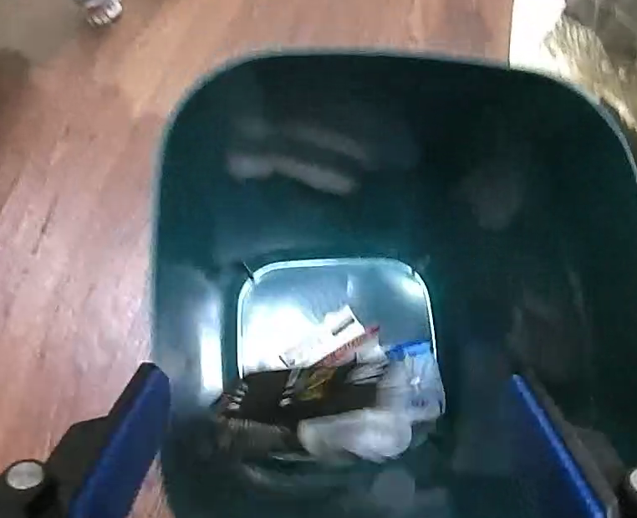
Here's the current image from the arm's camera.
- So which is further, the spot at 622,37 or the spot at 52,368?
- the spot at 52,368
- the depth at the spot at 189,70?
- 20.9 in
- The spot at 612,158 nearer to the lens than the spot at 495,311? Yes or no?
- yes
